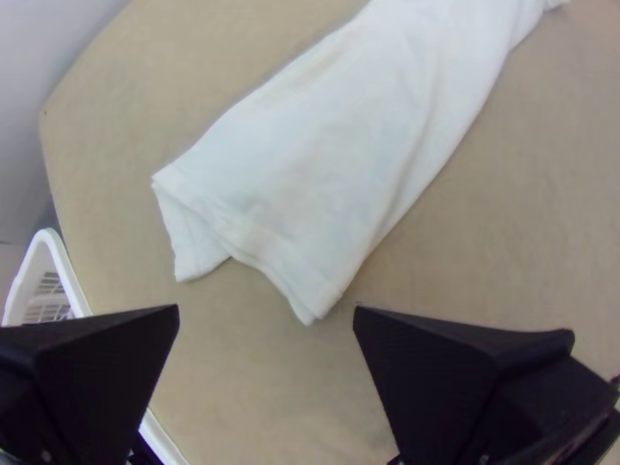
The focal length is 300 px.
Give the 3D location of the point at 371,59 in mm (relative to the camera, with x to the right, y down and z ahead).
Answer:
(56, -142, 214)

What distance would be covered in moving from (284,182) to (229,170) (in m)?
0.04

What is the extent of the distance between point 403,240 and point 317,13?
22.1 centimetres

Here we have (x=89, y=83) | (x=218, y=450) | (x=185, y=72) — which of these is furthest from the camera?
(x=89, y=83)

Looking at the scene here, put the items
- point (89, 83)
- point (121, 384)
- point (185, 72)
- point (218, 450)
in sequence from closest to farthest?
point (121, 384)
point (218, 450)
point (185, 72)
point (89, 83)

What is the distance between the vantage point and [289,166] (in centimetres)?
22.0

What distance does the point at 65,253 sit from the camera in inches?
10.56

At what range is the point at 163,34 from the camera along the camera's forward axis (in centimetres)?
26.5

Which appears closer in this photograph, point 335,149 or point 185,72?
point 335,149

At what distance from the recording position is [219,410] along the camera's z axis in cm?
21.7

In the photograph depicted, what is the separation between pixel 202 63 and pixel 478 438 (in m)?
0.33

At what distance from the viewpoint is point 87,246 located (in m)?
0.26

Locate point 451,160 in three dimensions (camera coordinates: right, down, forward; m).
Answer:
(0.106, -0.052, 0.198)

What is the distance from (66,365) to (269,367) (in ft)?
0.62

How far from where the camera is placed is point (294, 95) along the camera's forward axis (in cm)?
22.1

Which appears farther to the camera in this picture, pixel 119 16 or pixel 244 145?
pixel 119 16

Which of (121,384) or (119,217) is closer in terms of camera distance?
(121,384)

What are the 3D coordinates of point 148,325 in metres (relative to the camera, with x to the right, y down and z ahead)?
(-0.048, 0.028, 0.077)

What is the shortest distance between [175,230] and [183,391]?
0.15m

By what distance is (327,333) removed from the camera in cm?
20.6

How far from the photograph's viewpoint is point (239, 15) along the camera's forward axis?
24.4cm

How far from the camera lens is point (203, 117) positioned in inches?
9.47

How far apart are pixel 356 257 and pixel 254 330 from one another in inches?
3.73
